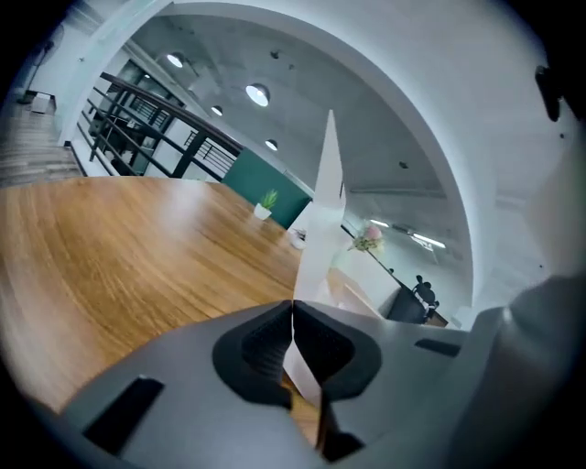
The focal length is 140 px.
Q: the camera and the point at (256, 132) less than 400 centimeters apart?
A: no
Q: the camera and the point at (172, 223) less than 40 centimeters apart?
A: yes
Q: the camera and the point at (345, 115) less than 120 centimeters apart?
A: no
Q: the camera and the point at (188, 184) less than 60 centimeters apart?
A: yes
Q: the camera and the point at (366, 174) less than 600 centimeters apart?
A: yes
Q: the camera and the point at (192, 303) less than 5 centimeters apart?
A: no
